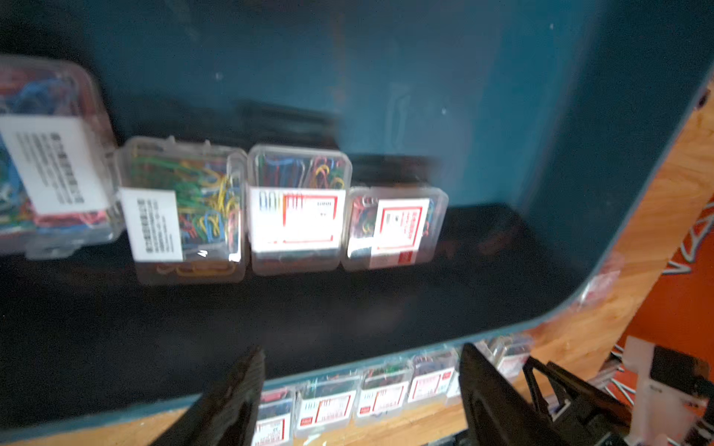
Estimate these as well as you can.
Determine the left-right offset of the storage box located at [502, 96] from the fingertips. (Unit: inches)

About 3.9 inches right, I think.

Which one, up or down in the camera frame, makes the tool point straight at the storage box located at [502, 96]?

Up, in the camera frame.

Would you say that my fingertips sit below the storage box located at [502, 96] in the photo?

Yes.

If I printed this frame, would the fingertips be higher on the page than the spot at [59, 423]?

Yes.

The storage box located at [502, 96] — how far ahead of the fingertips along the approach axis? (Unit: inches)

It's 5.0 inches.

